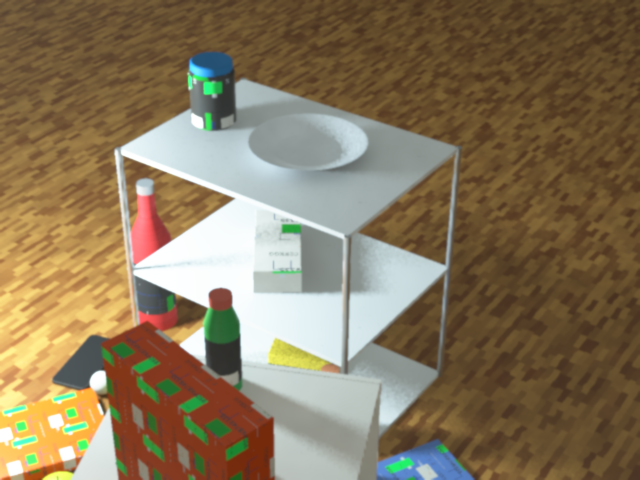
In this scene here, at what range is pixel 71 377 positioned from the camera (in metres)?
1.986

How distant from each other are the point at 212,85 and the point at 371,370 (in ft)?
1.963

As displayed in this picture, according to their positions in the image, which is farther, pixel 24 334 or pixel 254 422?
pixel 24 334

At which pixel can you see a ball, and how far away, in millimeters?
(99, 383), 1937 millimeters

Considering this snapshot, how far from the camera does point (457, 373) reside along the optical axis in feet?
6.612

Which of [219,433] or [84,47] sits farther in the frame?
[84,47]

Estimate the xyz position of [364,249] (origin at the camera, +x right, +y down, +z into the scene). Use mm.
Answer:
(76, 16, 1926)

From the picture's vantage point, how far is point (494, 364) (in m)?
2.037

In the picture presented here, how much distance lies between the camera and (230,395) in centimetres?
101.7

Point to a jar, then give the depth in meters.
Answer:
(212, 91), 1.755 meters

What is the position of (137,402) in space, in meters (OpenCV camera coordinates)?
(-0.173, 0.154, 1.068)

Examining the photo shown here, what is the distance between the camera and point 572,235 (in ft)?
7.871

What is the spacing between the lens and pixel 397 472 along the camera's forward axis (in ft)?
5.864

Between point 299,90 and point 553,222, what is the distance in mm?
857

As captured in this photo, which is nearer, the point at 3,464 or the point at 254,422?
the point at 254,422

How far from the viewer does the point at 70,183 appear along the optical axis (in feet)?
8.424

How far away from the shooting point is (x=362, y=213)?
1.594m

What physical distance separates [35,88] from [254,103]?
1285mm

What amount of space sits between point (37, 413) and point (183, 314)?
14.76 inches
